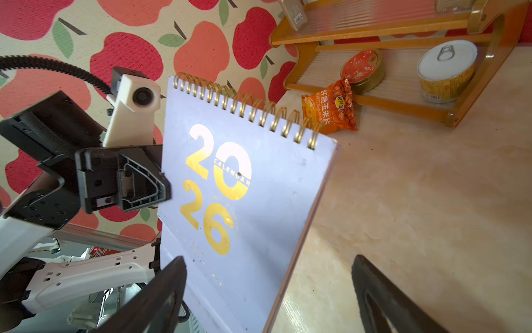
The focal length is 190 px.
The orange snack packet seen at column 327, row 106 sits 43 centimeters from the gripper's fingertips.
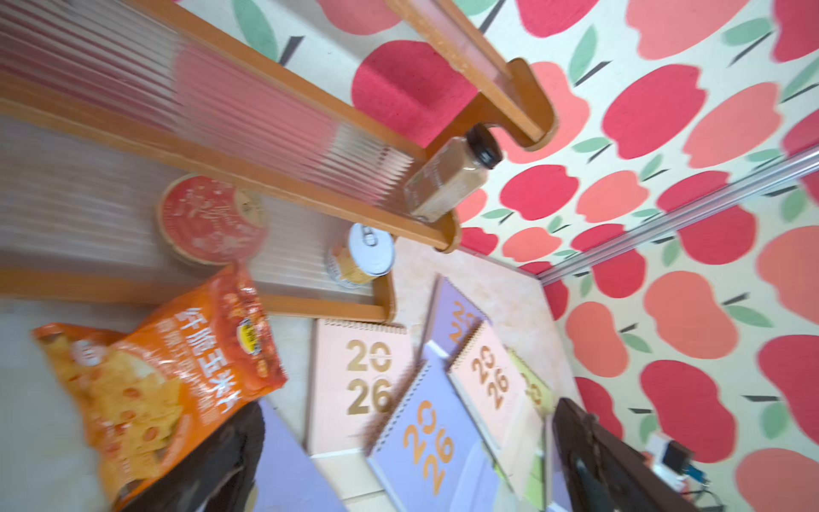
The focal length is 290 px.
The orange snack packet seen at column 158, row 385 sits 22 centimeters from the gripper's fingertips.
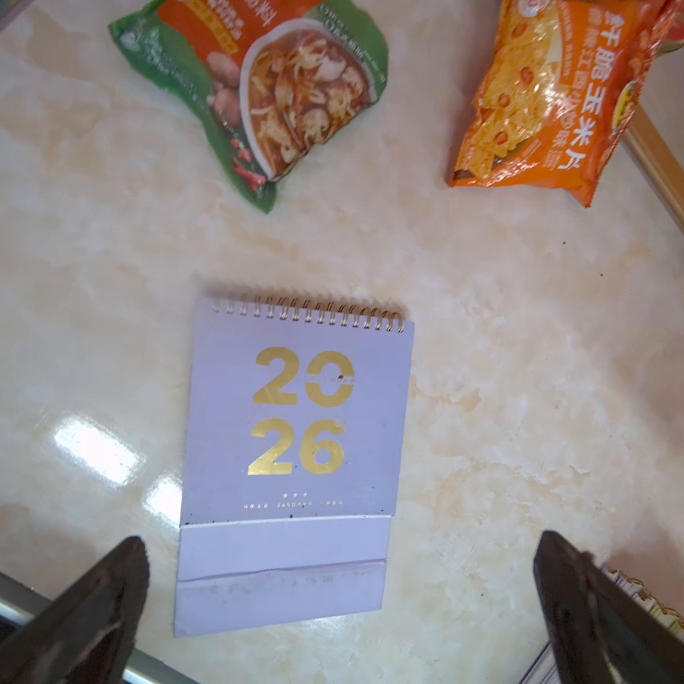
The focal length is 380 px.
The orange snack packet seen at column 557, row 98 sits 29 centimeters from the gripper's fingertips.
